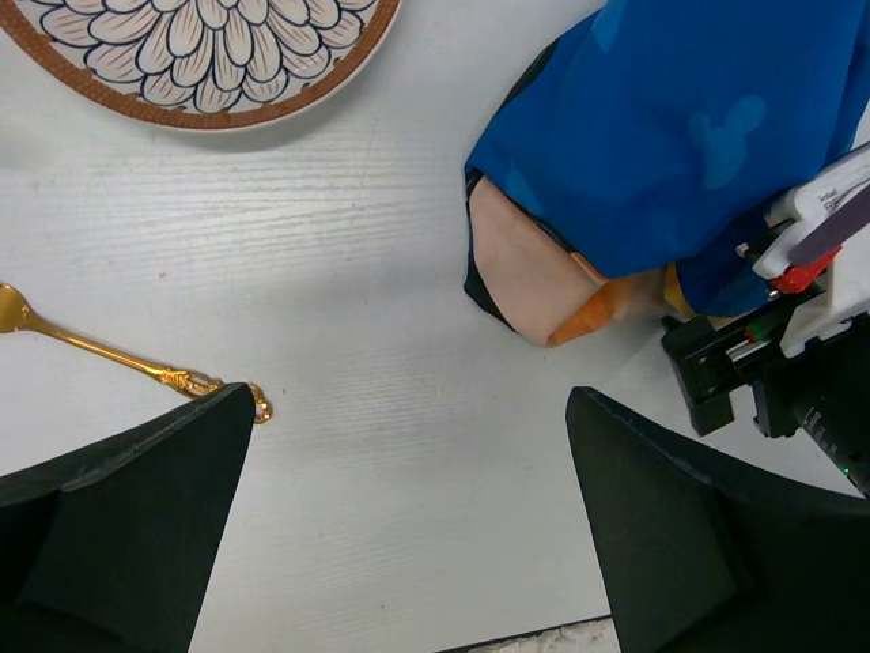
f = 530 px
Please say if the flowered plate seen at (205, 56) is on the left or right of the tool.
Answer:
Left
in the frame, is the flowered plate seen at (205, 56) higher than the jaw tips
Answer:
Yep
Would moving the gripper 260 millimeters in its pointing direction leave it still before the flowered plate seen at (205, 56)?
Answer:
Nope
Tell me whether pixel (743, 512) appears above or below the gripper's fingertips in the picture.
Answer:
Below
